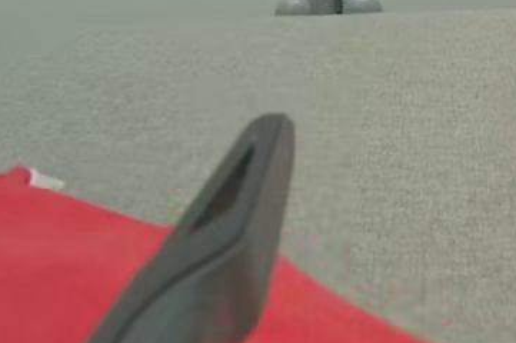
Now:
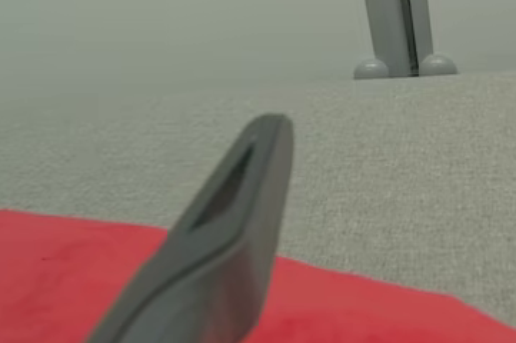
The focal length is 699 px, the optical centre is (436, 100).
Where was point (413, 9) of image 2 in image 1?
out of view
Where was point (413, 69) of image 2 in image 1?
[337, 6]
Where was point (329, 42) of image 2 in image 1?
out of view
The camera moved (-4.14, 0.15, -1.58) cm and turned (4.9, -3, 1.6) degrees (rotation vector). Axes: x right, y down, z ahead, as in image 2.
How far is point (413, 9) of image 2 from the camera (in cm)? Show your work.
Match in image 1: out of view, so can't triangulate
Estimated depth ~ 71.3 cm
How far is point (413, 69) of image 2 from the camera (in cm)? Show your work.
Match in image 1: (337, 6)
Lens distortion: small
Corrected for the turn = (337, 6) rotated by (-4.9, 3, -1.6) degrees = (373, 69)
Disparity in x = 373 - 413 = -40 px
Pixels from centre = 373 - 436 = -63 px
Depth = (focal length * move right - pixels from centre * move ahead) / disparity = (699 * (-4.14) - (-63) * (-1.58)) / (-40) = (-2893.86 - 99.54) / (-40) = -2993.4 / (-40) = 74.8 cm
